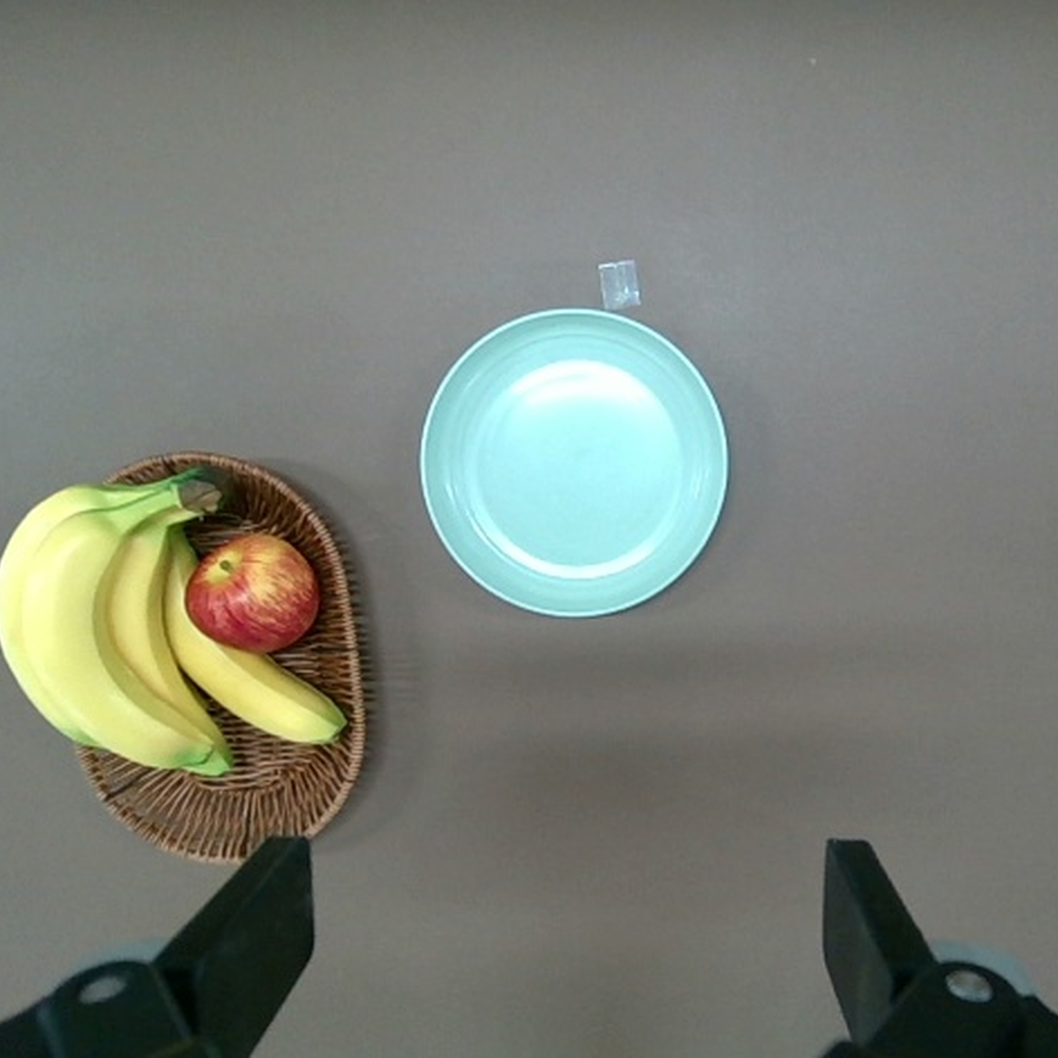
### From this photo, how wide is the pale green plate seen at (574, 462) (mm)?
198 millimetres

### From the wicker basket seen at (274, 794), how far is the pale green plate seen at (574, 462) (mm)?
My estimate is 315 millimetres.

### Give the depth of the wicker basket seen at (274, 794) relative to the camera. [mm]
The camera is 607 millimetres from the wicker basket seen at (274, 794).

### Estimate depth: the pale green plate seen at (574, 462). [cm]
It's about 57.4 centimetres away.

